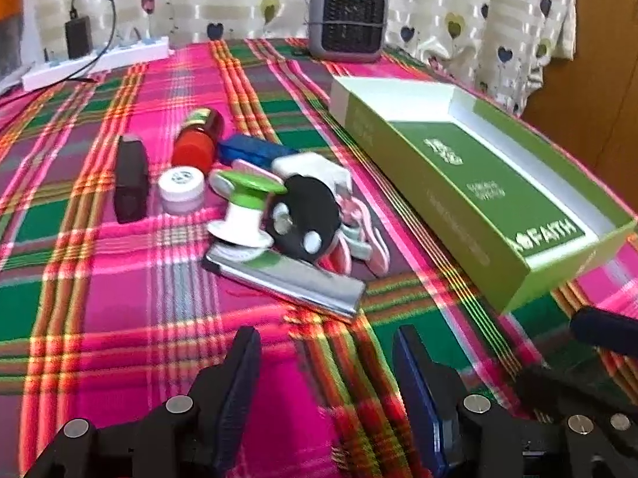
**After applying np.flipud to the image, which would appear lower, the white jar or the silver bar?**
The white jar.

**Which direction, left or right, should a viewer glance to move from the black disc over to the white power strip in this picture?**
Left.

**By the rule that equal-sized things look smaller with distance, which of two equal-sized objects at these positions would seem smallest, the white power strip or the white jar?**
The white power strip.

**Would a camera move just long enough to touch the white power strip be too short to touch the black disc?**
No.

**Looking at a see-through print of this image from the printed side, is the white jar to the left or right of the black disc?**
Left.

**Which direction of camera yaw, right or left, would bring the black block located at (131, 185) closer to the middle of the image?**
Left.

